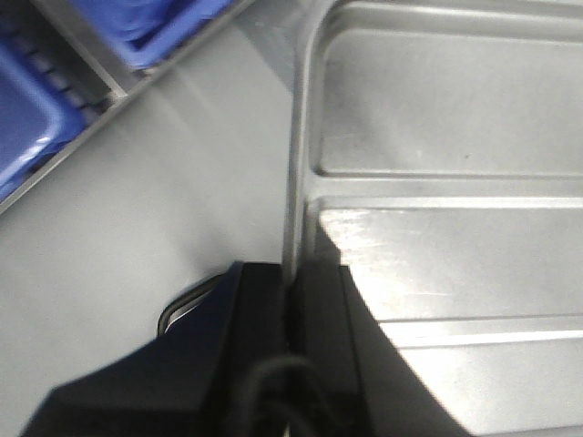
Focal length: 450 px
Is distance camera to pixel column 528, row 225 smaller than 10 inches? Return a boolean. True
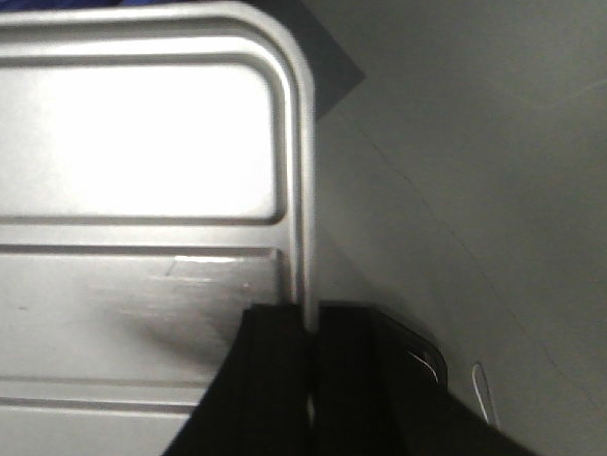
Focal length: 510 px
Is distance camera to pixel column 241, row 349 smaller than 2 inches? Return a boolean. False
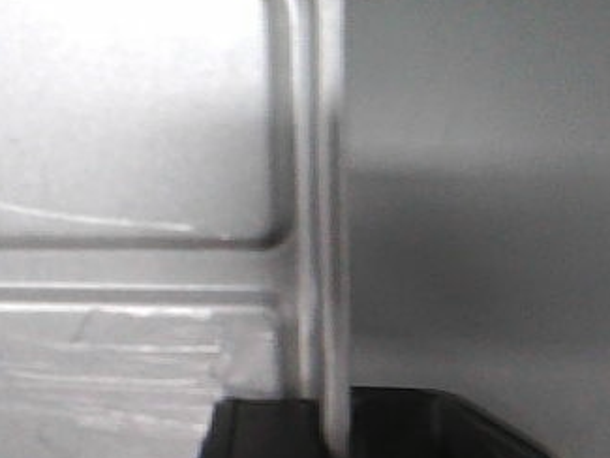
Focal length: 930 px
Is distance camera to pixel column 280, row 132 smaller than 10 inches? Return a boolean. True
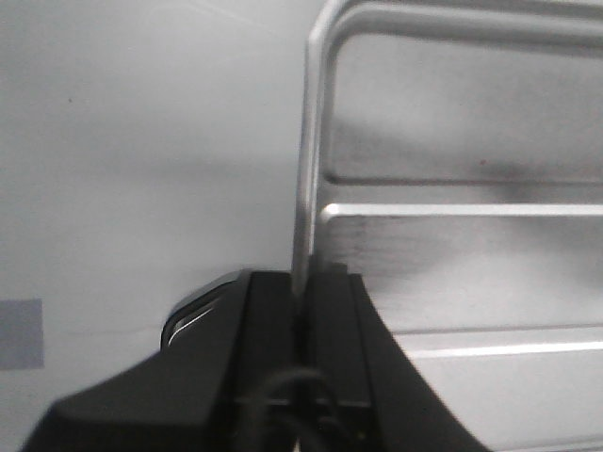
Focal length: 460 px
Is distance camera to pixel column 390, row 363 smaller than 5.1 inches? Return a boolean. True
